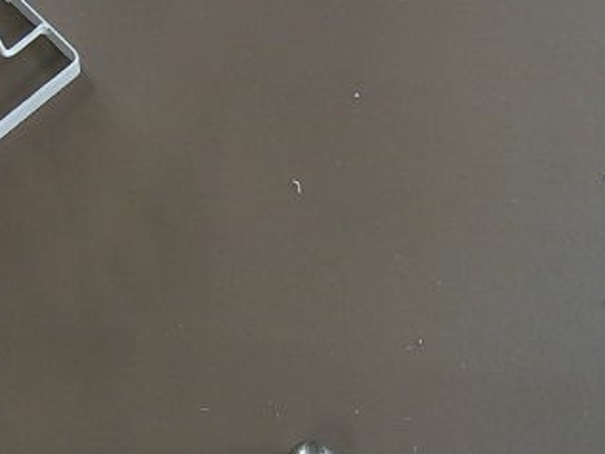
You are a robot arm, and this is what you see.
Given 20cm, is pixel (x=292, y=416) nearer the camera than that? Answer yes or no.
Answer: No
